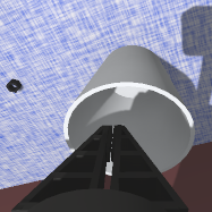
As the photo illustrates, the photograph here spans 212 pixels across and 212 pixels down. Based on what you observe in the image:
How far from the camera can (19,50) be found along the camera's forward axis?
8.99 inches

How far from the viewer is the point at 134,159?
4.56 inches

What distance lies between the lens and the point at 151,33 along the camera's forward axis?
0.196m

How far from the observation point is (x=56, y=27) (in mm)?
207

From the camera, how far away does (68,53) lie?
0.223 meters

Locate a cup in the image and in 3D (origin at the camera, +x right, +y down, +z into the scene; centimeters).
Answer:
[134, 107], at (3.1, 0.0, 23.2)

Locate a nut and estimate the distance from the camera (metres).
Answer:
[12,87], 0.257 metres

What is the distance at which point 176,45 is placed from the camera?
0.658 ft

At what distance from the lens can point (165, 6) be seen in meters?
0.179
